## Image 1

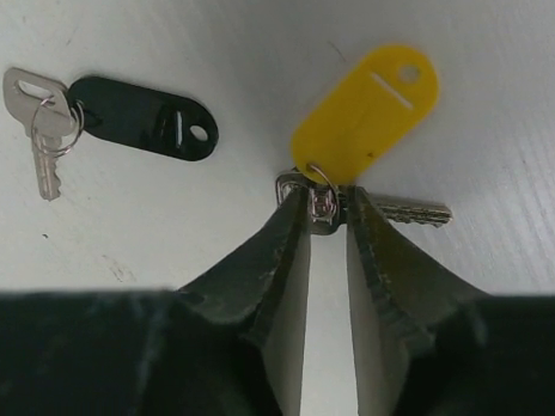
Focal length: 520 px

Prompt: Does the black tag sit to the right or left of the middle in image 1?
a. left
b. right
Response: a

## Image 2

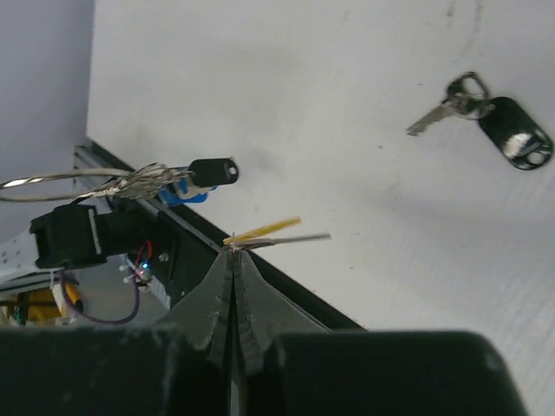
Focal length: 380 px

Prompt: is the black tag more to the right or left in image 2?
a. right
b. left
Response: a

